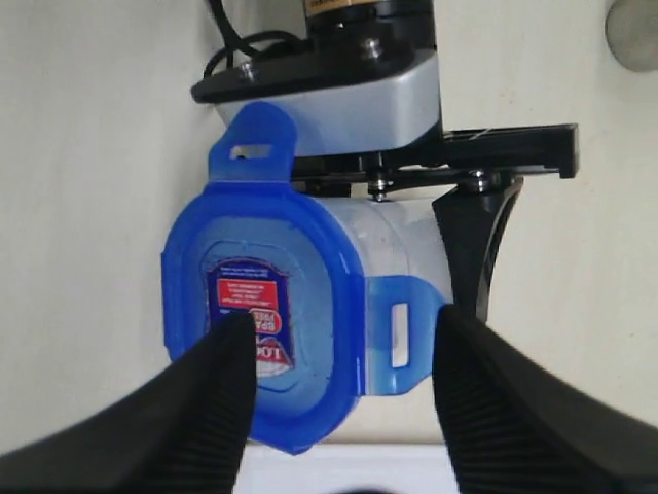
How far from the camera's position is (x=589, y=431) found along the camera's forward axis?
66mm

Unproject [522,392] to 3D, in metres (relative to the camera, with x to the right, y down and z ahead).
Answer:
(0.030, 0.025, 0.078)

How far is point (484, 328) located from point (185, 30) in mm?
265

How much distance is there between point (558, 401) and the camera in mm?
75

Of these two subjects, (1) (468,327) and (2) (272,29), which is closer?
(1) (468,327)

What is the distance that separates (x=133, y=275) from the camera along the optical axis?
290 millimetres

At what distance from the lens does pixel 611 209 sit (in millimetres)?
405

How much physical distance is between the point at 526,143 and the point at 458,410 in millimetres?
116

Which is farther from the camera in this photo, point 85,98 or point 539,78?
point 539,78

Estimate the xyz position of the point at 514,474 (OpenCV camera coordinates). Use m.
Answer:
(0.027, 0.036, 0.074)

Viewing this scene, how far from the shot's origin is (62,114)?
0.279m

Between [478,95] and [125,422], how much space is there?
0.348 metres

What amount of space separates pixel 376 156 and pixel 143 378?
194 millimetres

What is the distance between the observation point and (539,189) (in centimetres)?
38.2

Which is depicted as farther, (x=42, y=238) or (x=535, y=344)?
(x=535, y=344)

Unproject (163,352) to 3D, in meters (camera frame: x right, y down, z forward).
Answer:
(-0.095, 0.073, 0.296)

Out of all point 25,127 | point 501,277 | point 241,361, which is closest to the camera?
point 241,361

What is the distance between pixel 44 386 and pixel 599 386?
0.387 m

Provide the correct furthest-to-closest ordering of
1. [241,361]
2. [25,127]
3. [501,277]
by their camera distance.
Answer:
[501,277] → [25,127] → [241,361]

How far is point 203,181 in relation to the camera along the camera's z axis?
0.990 ft

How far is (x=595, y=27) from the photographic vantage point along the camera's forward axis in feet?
1.316

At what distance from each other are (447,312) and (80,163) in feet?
0.789

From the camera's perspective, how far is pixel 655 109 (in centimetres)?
42.2
